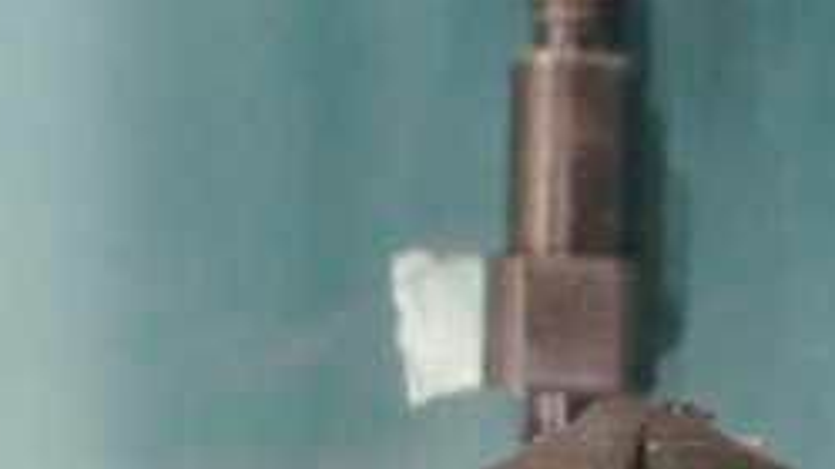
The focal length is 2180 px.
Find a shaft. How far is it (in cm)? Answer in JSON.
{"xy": [565, 165], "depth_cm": 23.2}
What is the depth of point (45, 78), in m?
0.236
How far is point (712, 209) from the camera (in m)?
0.244
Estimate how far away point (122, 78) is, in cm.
23.7
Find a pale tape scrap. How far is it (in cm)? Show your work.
Pixel: (434, 319)
Endpoints: (440, 252), (440, 400)
Size in pixels = 400 - 252 = 148 px
Real size ≈ 1.7 cm
Distance = focal length * real size / size in pixels = 2180 * 1.7 / 148 = 25.0 cm
